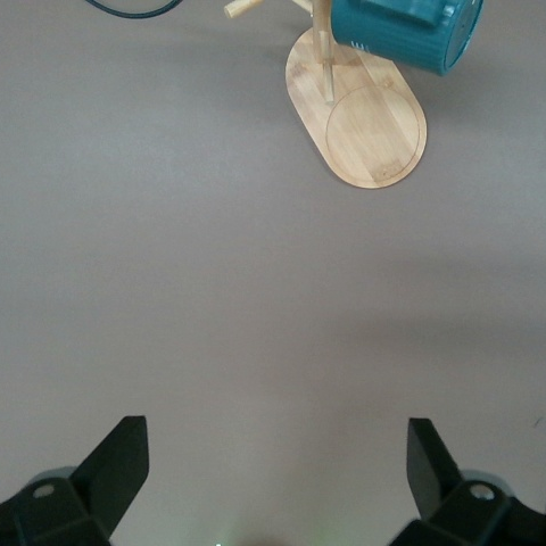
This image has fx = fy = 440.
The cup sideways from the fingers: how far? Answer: right 8.8 cm
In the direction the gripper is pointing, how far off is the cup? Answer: 18.0 cm
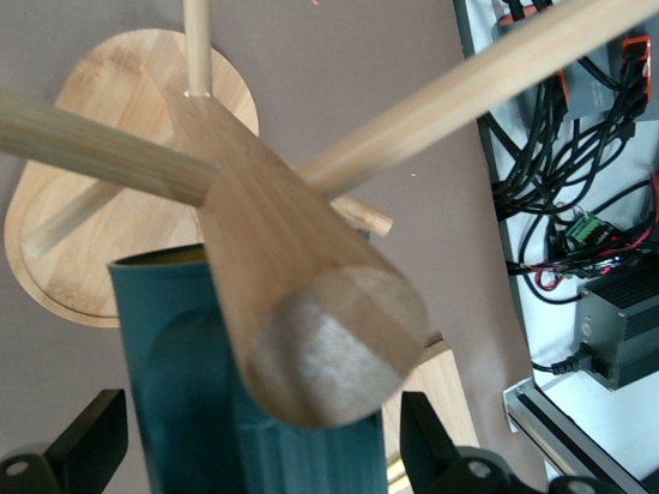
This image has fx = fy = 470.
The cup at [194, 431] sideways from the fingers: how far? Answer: left 0.9 cm
